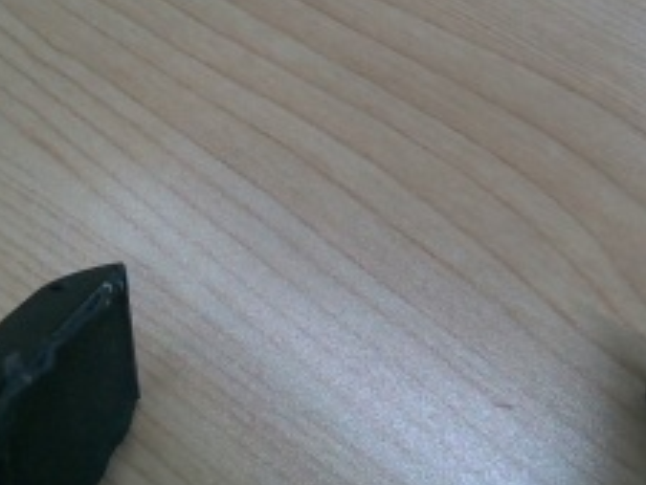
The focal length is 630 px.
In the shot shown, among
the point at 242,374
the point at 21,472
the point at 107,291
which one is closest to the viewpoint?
the point at 21,472

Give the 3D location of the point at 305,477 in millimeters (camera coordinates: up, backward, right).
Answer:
(-36, -95, -3)

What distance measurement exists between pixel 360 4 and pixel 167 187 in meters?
0.064

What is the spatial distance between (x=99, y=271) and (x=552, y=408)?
0.238 ft

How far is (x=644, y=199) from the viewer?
0.118 meters

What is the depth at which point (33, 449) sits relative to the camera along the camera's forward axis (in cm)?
6.3

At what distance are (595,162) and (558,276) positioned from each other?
28mm

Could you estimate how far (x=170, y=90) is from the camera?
0.134m

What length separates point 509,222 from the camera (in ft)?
0.381

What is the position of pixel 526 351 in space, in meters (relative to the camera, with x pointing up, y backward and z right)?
(-0.018, -0.104, 0.034)

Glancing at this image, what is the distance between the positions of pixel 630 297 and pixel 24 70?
132 millimetres

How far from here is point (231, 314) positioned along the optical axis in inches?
4.27

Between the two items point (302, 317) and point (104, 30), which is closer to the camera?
point (302, 317)

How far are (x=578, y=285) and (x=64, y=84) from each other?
11.2 centimetres

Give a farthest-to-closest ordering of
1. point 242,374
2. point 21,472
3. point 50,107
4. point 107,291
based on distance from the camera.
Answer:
point 50,107 → point 242,374 → point 107,291 → point 21,472

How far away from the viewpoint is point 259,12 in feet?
0.477

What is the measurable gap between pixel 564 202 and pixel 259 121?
0.204ft

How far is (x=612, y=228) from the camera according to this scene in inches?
4.51

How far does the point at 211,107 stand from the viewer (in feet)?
0.431

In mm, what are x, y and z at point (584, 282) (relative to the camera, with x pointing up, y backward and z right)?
(-7, -109, 46)

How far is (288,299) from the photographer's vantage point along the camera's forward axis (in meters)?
0.109

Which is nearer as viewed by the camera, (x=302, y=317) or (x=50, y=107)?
(x=302, y=317)
